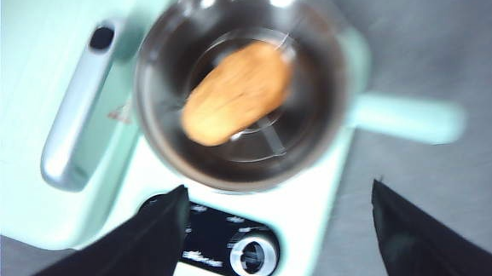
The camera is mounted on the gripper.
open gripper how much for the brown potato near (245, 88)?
46 millimeters.
